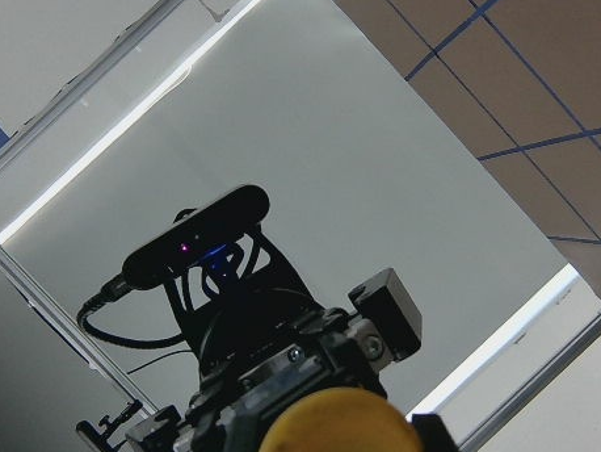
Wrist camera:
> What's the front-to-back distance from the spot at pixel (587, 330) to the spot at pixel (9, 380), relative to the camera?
1.19 metres
